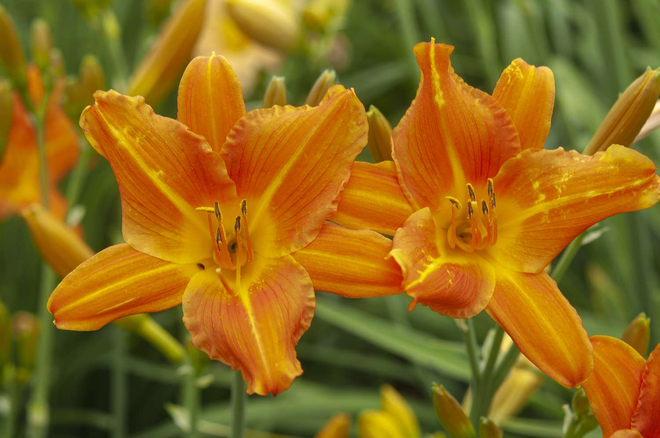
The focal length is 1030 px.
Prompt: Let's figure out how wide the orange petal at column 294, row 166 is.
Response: 4.2 centimetres

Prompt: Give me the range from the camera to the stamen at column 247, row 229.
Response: 35.6 centimetres

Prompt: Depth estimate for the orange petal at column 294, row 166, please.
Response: 35.1 centimetres

